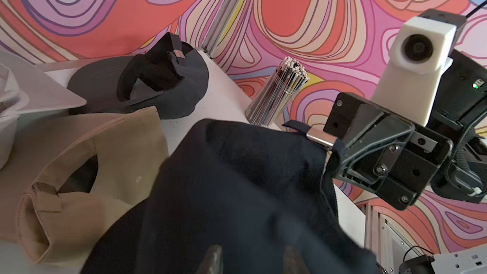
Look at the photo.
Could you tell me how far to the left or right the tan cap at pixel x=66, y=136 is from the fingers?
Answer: 24.3 cm left.
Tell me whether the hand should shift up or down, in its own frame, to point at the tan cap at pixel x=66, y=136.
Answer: Down.
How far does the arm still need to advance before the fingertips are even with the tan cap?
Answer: 21.1 cm.
